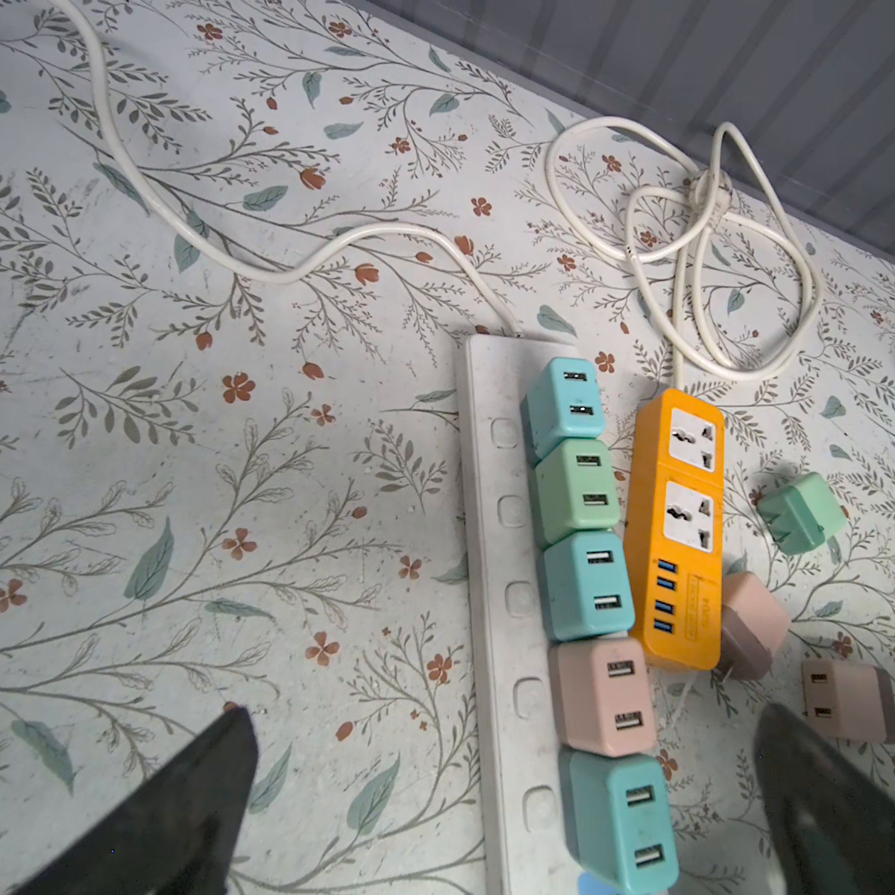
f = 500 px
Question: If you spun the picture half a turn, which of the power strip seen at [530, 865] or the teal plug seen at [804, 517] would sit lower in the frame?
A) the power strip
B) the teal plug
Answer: B

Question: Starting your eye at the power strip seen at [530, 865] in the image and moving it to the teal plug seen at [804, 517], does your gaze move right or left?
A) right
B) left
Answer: A

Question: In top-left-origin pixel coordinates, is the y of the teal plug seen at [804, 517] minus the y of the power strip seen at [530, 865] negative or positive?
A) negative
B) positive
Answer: A

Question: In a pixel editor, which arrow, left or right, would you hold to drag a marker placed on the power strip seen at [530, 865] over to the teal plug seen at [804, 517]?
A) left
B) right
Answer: B

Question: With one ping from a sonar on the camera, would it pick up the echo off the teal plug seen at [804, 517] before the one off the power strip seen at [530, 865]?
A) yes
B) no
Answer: B

